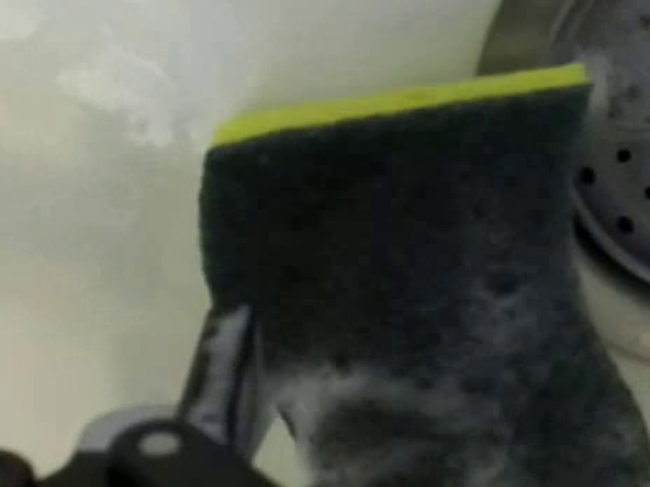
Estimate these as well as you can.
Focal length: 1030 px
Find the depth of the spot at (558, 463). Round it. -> 0.19 meters
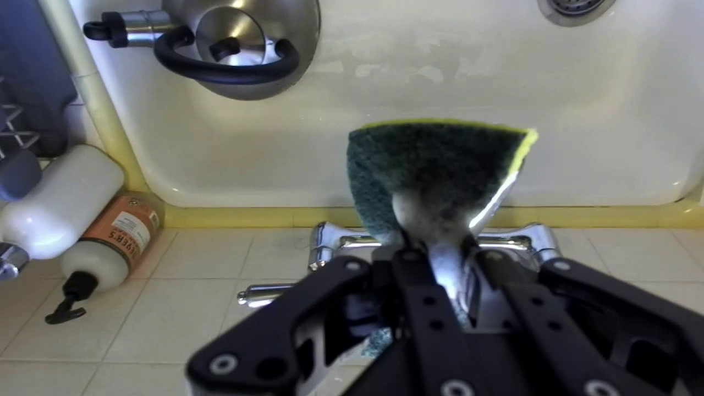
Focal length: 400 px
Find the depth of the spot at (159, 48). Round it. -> 0.39 meters
